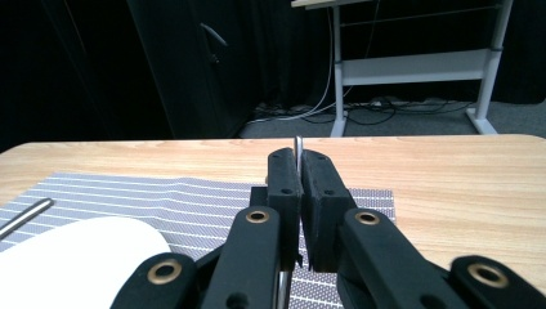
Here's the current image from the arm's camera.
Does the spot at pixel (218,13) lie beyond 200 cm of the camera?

No.

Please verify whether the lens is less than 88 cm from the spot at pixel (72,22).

No.

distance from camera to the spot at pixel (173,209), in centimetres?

28.1

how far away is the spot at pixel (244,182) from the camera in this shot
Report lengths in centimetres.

30.1

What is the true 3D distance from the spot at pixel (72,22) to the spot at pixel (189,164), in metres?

1.241

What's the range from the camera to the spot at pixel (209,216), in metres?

0.261

